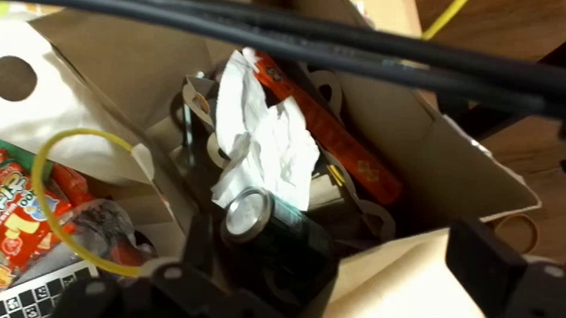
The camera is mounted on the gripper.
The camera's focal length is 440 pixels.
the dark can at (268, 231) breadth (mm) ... 58
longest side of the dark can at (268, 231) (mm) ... 113
